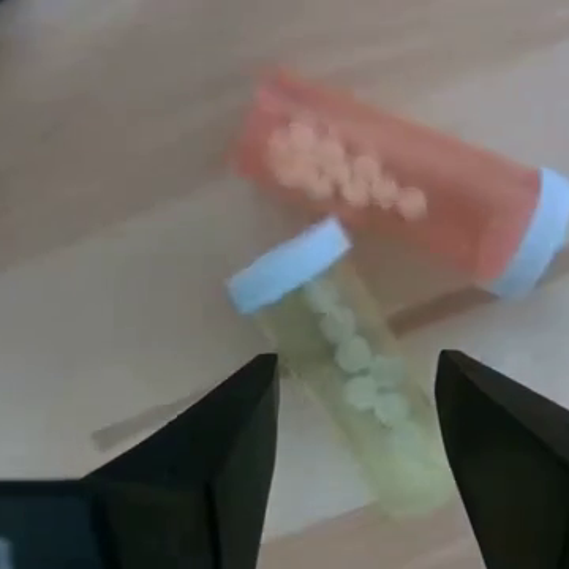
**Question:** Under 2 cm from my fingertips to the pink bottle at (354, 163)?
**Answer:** nope

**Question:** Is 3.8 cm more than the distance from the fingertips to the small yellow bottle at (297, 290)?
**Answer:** yep

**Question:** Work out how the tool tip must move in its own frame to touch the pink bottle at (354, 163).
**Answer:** 0.1 cm left, 4.2 cm up, 1.5 cm forward

